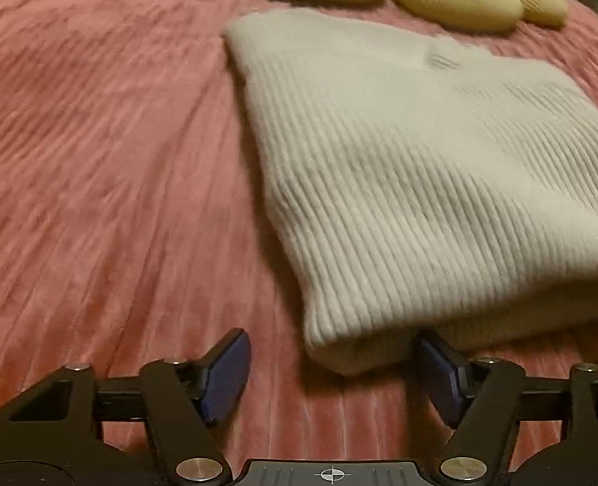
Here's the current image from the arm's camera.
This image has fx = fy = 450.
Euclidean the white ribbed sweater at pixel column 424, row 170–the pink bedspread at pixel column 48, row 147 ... 22 centimetres
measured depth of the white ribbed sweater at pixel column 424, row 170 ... 16 centimetres
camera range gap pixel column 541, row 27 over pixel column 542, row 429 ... 34 centimetres
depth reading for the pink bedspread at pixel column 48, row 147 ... 24 centimetres
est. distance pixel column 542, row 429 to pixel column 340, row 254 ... 10 centimetres
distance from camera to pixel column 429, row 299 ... 14 centimetres
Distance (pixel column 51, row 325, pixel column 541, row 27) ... 60 centimetres
